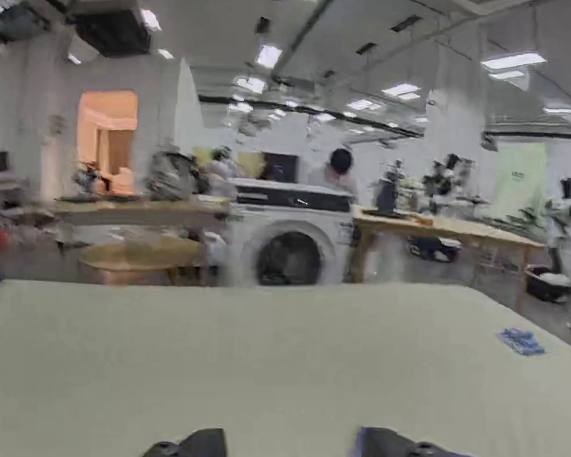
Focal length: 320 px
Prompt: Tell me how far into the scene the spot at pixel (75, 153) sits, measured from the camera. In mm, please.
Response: Depth: 5410 millimeters.

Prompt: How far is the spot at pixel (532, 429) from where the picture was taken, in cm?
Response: Its depth is about 38.1 centimeters.

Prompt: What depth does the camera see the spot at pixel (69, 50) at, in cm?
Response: It's about 487.2 centimeters away.

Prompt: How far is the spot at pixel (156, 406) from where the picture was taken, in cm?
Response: Roughly 41.5 centimeters from the viewpoint.

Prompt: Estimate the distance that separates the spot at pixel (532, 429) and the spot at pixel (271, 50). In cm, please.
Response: Around 757.6 centimeters, point to point.

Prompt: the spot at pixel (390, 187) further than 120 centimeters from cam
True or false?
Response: True

